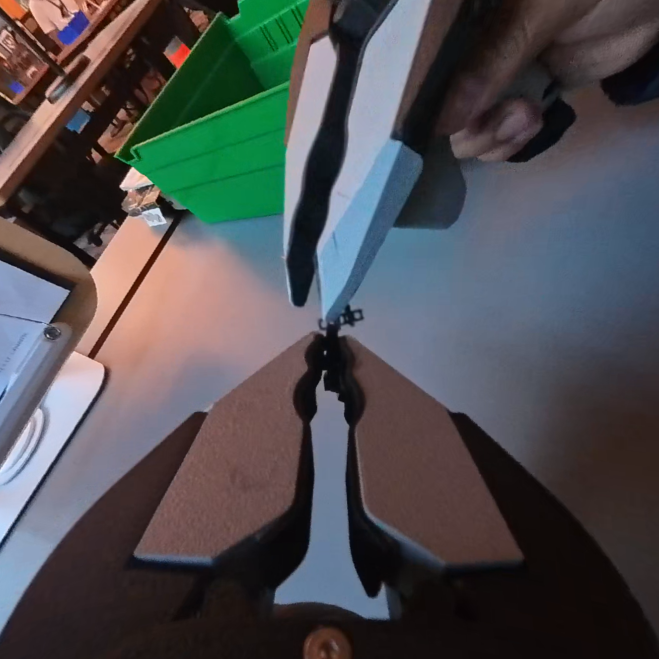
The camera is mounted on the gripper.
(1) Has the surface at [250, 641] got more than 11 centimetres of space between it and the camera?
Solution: Nope
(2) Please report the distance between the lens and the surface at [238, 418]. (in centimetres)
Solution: 9.2 centimetres
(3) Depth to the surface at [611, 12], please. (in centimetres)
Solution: 15.6 centimetres
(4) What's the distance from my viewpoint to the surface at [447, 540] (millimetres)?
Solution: 63 millimetres
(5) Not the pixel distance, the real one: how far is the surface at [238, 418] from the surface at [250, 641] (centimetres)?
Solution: 5.0 centimetres
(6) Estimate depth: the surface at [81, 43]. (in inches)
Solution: 158.9 inches
